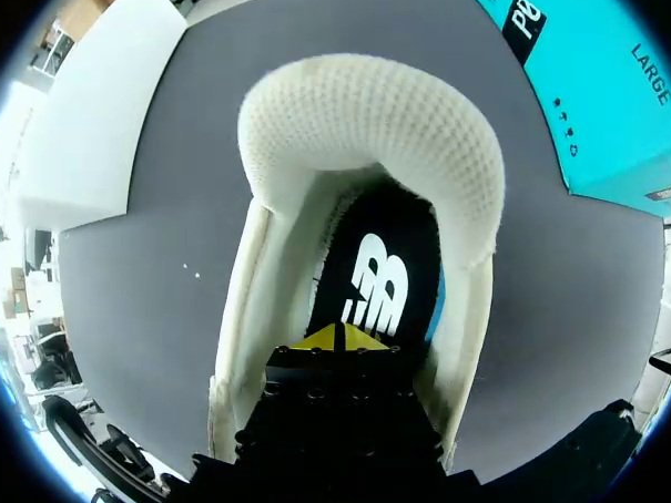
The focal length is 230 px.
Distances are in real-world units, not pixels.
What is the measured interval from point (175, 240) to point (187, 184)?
0.05 metres

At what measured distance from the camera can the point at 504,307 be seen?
12.4 centimetres

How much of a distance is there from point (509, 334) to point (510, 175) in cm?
11.0

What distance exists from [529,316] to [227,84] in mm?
309

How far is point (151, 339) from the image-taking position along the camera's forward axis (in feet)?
0.54

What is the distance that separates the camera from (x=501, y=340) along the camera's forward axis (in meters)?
0.12

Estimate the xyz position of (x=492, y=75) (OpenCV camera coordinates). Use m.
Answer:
(0.132, -0.147, 0.121)

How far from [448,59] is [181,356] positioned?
1.117 ft

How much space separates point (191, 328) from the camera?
0.16 metres

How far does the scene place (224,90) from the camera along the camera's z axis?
15.6 centimetres

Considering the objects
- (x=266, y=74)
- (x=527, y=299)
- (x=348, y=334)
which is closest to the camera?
(x=348, y=334)

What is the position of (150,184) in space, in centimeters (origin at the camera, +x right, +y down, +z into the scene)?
(-17.8, -6.2, 16.7)

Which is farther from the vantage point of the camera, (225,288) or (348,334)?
(225,288)

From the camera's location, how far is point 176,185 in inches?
6.30

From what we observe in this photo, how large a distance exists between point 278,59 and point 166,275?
208mm

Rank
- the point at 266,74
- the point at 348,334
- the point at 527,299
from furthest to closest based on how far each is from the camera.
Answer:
the point at 266,74
the point at 527,299
the point at 348,334

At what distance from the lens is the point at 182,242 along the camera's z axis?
15.8cm

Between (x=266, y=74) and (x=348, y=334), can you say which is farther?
(x=266, y=74)

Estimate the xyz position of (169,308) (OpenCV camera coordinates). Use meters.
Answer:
(-0.143, 0.050, 0.161)

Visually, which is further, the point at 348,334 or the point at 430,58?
the point at 430,58

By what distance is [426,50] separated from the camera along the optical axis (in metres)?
0.13

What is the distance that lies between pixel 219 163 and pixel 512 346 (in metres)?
0.26

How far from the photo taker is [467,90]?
0.414 feet
